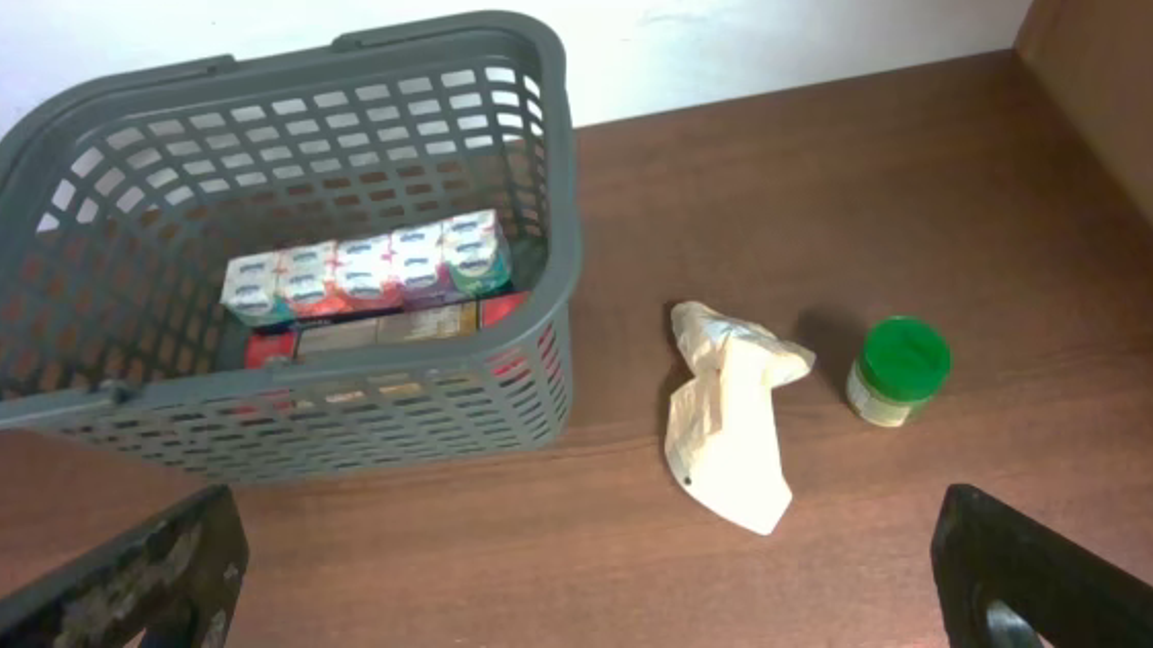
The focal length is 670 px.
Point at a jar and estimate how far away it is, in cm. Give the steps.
Position in the image: (903, 361)
Opposite edges: (873, 423), (923, 322)
Size in pixels = √((923 - 873)² + (423 - 322)²) = 113 px
Actual size ≈ 9.7 cm
Depth = focal length · actual size / size in pixels = 670 · 9.7 / 113 = 57.5 cm
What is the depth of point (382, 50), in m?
0.516
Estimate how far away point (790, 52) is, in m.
0.781
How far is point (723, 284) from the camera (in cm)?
68.2
